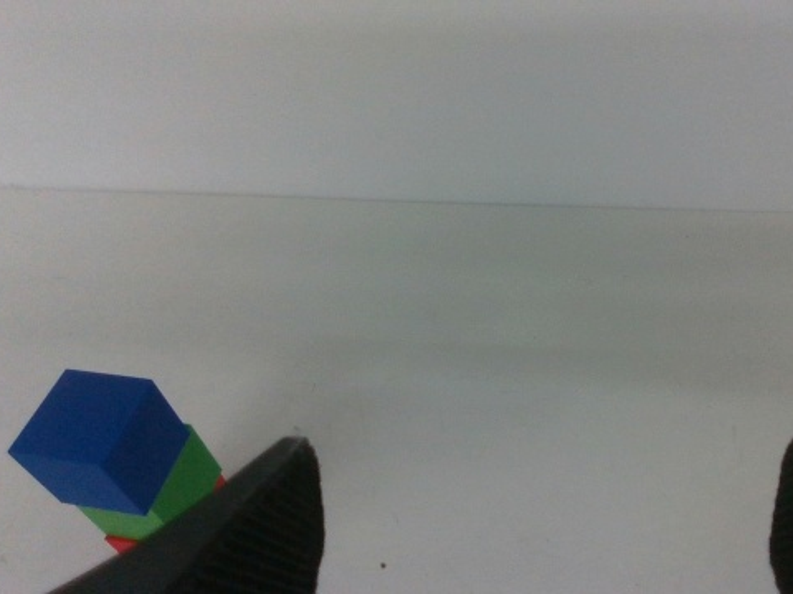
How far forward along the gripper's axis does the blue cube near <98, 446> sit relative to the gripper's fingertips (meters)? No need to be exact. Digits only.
0.20
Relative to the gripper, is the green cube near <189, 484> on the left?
yes
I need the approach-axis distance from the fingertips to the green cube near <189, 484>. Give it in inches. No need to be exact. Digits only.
10
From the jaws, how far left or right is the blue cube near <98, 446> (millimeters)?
199 left
